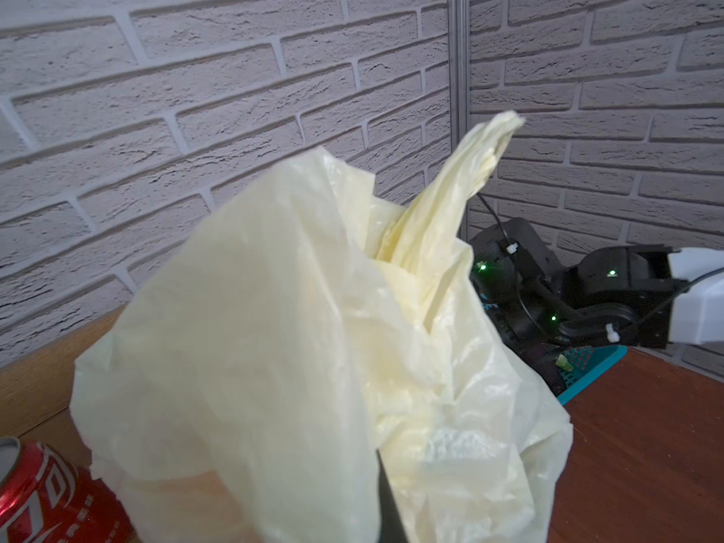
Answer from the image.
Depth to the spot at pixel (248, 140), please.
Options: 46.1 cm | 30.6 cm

46.1 cm

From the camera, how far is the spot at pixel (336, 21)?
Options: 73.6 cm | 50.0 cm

50.0 cm

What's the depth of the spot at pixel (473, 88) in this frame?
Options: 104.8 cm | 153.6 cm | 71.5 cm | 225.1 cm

71.5 cm

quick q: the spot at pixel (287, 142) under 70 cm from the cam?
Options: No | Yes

Yes

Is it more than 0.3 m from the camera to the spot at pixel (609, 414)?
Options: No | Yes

Yes

